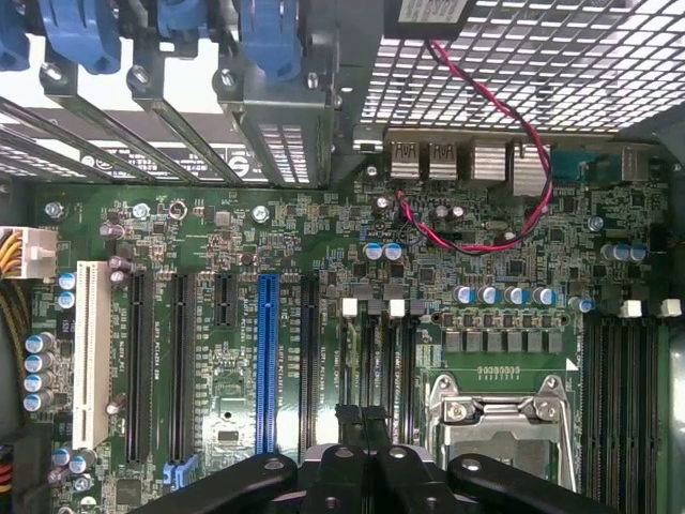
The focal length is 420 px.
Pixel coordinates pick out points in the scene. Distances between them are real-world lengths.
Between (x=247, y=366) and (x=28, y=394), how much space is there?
103 millimetres

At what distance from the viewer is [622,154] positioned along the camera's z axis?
193mm

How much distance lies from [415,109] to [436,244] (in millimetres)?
76

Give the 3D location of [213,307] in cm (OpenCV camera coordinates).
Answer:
(-6.3, 2.3, 20.8)

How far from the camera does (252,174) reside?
18.6cm

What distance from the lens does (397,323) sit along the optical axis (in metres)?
0.205

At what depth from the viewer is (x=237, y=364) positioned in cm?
20.8

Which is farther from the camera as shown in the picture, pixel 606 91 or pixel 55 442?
pixel 55 442

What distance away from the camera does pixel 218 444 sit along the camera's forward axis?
0.207 meters

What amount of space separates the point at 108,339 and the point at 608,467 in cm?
25.9

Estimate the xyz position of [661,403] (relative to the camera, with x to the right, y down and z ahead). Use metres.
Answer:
(0.166, 0.073, 0.216)

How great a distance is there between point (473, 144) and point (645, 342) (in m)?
0.138

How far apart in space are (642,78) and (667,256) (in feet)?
0.434

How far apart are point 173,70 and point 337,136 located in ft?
0.313

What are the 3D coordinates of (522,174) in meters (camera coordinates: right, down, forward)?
(0.080, -0.039, 0.186)

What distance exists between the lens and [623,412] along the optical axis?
8.42 inches

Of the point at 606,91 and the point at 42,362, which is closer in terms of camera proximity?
the point at 606,91

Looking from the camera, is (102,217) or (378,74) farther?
(102,217)

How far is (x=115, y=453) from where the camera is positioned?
8.07 inches

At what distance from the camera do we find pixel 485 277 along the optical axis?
214mm

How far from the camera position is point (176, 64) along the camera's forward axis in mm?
101
